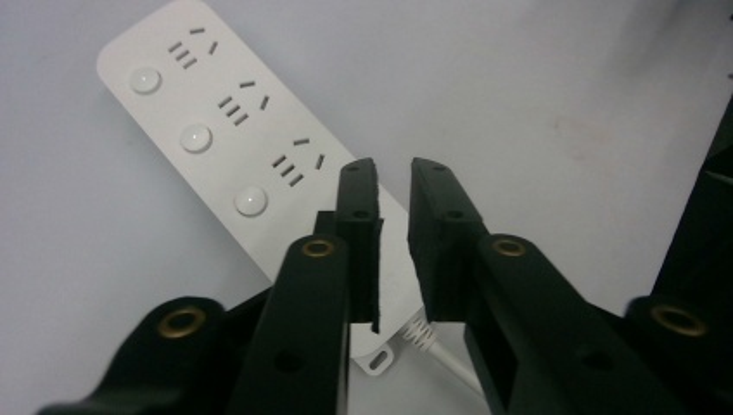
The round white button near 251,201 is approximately 1.4 centimeters in width.
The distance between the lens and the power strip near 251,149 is 18.1 centimeters.
